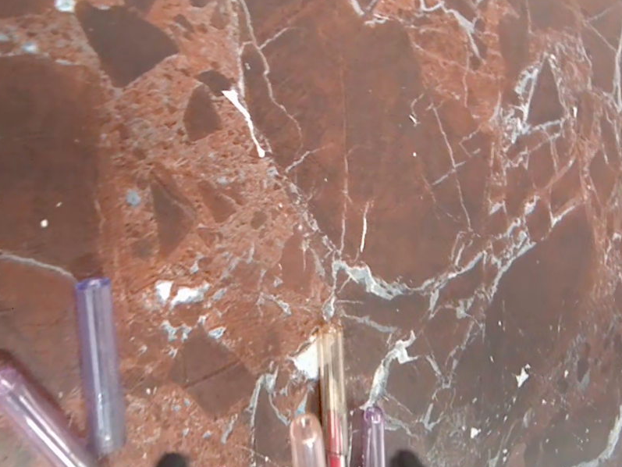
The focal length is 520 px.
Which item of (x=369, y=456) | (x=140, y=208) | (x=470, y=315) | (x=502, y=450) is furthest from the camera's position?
(x=502, y=450)

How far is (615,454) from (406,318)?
0.807ft

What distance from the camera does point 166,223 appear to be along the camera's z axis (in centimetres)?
17.3

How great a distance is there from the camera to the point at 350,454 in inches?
9.01

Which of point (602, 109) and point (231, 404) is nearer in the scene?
point (231, 404)

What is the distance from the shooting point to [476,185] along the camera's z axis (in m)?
0.28

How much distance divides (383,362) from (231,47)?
143 mm

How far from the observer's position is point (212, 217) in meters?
0.18

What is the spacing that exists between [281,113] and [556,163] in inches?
8.48

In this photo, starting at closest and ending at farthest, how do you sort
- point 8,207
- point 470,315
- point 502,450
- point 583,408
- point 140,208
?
1. point 8,207
2. point 140,208
3. point 470,315
4. point 502,450
5. point 583,408

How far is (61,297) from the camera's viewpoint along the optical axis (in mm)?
153

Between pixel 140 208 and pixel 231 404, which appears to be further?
pixel 231 404

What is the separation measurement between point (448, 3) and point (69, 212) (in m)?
0.21

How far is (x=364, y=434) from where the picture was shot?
0.767 ft

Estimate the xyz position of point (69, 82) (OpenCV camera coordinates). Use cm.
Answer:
(-7.3, -4.3, 15.1)

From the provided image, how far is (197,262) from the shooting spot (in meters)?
0.18

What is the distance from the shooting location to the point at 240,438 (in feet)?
0.64

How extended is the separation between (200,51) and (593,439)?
1.151 ft

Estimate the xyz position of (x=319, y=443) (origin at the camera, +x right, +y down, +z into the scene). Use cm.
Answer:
(0.3, 7.7, 21.8)

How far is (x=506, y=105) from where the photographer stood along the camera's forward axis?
30.1 centimetres

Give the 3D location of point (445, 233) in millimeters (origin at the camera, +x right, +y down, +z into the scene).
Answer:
(66, -1, 267)

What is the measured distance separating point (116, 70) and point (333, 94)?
92mm

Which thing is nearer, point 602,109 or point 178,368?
point 178,368
